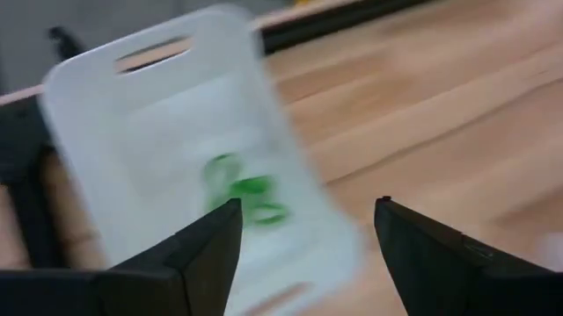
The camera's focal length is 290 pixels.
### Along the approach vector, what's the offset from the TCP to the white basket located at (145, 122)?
15.0 cm.

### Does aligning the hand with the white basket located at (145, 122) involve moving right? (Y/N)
N.

